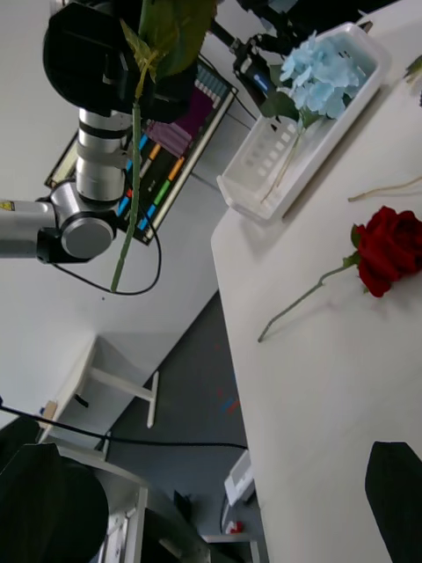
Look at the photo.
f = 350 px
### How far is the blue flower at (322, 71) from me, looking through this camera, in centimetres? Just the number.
62.1

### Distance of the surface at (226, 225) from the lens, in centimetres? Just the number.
105.1

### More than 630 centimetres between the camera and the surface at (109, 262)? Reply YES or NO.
NO

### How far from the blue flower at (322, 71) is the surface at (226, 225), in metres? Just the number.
0.501

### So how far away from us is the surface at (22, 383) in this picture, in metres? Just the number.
3.247

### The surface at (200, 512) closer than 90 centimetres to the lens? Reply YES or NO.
NO

